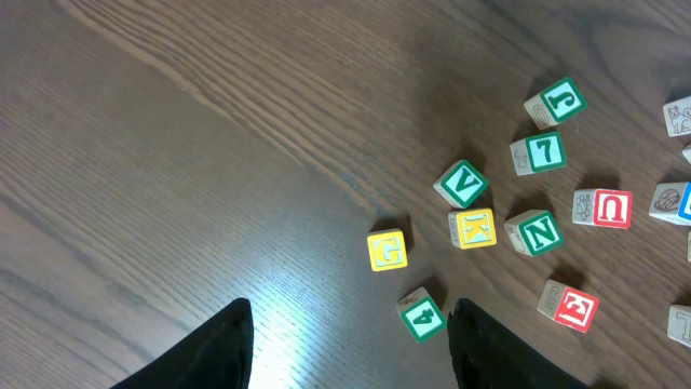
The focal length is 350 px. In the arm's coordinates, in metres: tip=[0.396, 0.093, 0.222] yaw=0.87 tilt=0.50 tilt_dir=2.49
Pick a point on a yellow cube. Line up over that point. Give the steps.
Yellow cube: at (387, 254)
Where the gripper would land: (352, 242)
Offset right in the image ≈ 0.029 m
Offset up in the image ≈ -0.006 m
Image right, in the arm's axes = (cos(yaw), sin(yaw)) = (cos(0.87), sin(0.87)) = (0.645, 0.764)
Image up, in the arm's axes = (-sin(yaw), cos(yaw)) = (-0.764, 0.645)
Move = offset right × image right + offset up × image up = 0.029 × (0.645, 0.764) + (-0.006) × (-0.764, 0.645) = (0.023, 0.018) m
Goal = tip + move = (0.396, 0.093) + (0.023, 0.018) = (0.419, 0.111) m
Distance to move = √(0.023² + 0.018²) = 0.029 m
Lined up before moving (within 0.02 m)? 0.029 ≥ 0.02, so no
